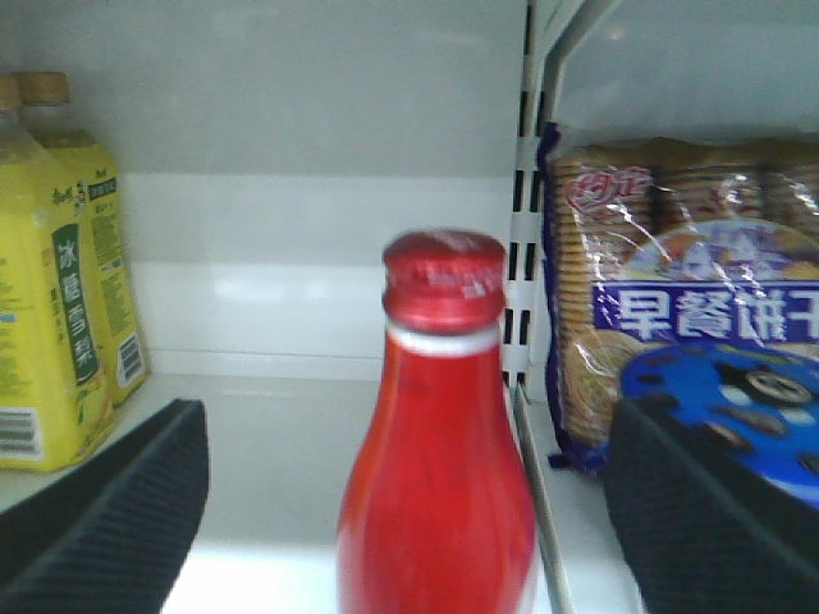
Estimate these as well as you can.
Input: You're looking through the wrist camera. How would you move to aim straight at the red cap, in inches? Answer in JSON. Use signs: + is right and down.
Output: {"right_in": 0.3, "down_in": -1.1}
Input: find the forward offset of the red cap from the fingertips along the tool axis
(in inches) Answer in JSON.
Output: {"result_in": 1.0}
